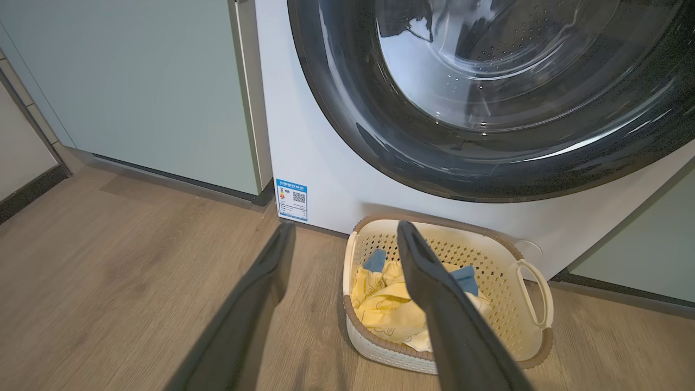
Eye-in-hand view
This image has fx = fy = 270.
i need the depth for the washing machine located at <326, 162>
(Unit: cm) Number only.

46.5

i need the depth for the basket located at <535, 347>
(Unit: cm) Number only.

34.4

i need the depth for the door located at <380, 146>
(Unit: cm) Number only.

37.4

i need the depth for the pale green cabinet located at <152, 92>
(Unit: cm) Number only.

45.6

